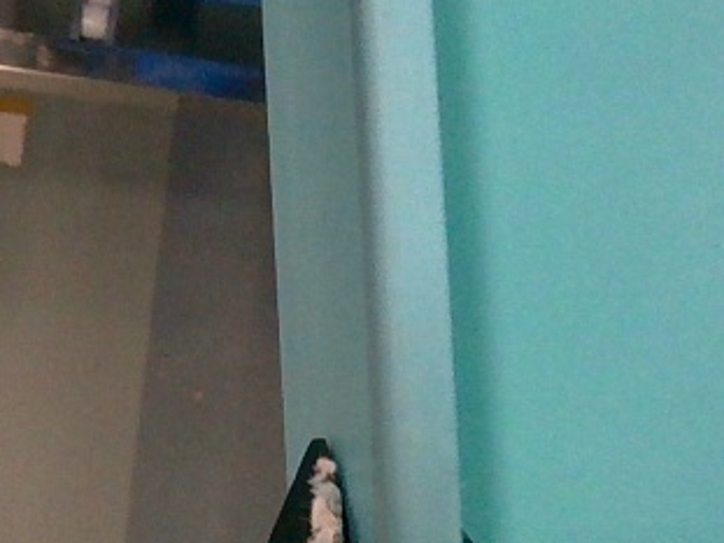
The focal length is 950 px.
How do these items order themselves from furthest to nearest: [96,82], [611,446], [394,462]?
[96,82]
[611,446]
[394,462]

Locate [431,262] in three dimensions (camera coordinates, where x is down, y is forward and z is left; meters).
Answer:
(-0.001, 0.066, -0.005)

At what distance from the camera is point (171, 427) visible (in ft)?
3.049

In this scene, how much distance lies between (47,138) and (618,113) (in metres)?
0.921

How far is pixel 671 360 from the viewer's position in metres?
0.175

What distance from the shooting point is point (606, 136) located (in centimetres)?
17.3

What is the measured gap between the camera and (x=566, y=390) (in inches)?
6.64

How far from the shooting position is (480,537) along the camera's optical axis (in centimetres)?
16.0

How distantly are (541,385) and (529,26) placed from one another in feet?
0.207

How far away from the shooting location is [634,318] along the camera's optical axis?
0.568ft

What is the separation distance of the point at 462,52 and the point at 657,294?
0.183 ft

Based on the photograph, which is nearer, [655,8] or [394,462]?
[394,462]

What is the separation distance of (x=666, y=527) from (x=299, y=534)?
0.114 m

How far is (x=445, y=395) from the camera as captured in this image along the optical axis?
72 millimetres

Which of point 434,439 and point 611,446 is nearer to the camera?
point 434,439

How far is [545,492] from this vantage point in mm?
166

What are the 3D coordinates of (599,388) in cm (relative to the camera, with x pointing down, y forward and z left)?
(2.0, 17.1, -4.1)

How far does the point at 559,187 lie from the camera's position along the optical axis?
0.170 metres

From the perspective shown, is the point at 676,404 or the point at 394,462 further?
the point at 676,404

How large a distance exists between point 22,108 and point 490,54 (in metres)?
0.949

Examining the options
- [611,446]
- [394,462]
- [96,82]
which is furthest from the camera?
[96,82]

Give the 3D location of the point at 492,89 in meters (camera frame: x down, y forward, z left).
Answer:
(-0.032, 0.167, -0.022)
